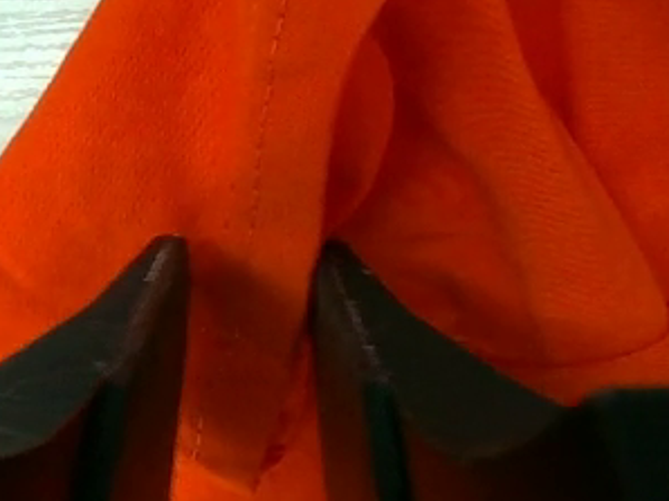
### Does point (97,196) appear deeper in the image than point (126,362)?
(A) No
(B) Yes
B

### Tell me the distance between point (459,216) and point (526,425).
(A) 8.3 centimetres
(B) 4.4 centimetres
A

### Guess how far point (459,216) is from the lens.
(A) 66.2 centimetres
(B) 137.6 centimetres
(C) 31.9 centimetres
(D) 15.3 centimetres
D

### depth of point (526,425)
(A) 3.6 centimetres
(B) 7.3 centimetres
B

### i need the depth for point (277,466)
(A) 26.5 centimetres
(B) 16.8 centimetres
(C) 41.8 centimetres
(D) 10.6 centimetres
B

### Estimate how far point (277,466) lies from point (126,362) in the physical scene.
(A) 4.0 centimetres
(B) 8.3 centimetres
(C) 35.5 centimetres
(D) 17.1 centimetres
B

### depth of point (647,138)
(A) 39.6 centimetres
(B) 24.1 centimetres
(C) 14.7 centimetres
C

